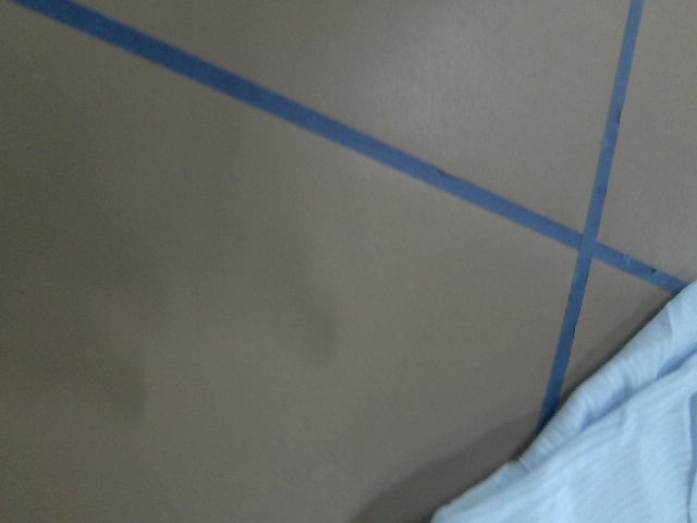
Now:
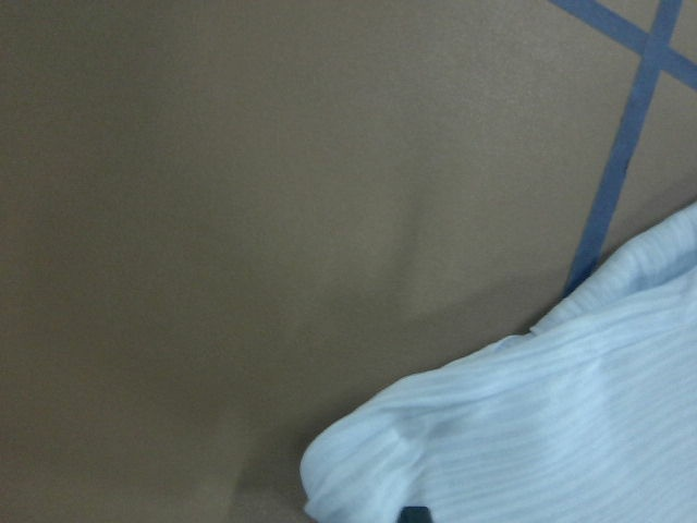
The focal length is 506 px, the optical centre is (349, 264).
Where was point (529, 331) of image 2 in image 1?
[520, 462]
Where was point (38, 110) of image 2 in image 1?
[175, 355]
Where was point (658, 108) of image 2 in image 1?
[592, 281]
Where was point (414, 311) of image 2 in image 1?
[440, 457]
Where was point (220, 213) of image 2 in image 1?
[305, 409]
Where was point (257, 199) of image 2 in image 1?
[330, 395]
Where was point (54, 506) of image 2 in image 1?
out of view
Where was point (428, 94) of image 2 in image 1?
[441, 301]
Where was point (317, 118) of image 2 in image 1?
[367, 329]
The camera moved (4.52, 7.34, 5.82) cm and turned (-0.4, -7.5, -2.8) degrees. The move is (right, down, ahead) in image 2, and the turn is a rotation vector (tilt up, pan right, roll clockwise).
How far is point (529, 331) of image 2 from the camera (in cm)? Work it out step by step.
Same point in image 1: (520, 462)
Lens distortion: small
Without the rotation = (520, 462) rotated by (0.4, 7.5, 2.8) degrees = (586, 479)
Shift in y = 479 − 331 = 148 px
Pixels from centre = 479 − 264 = 215 px
Depth = (focal length × move down − pixels from centre × move ahead) / shift = (506 × 7.34 − 215 × 5.82) / 148 = (3714.04 − 1251.3) / 148 = 2462.74 / 148 = 16.6 cm
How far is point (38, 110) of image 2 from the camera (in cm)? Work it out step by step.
Same point in image 1: (175, 355)
Lens distortion: small
Without the rotation = (175, 355) rotated by (0.4, 7.5, 2.8) degrees = (242, 341)
Shift in y = 341 − 110 = 231 px
Pixels from centre = 341 − 264 = 77 px
Depth = (focal length × move down − pixels from centre × move ahead) / shift = (506 × 7.34 − 77 × 5.82) / 231 = (3714.04 − 448.14) / 231 = 3265.9 / 231 = 14.1 cm
